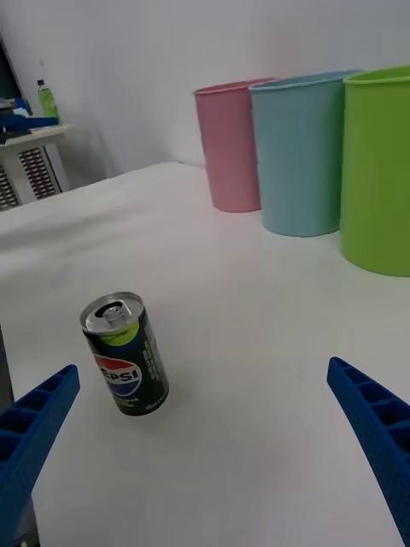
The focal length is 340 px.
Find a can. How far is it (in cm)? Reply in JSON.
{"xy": [127, 355], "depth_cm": 26.3}
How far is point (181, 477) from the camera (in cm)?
24.9
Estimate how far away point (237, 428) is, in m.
0.276
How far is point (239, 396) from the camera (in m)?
0.303
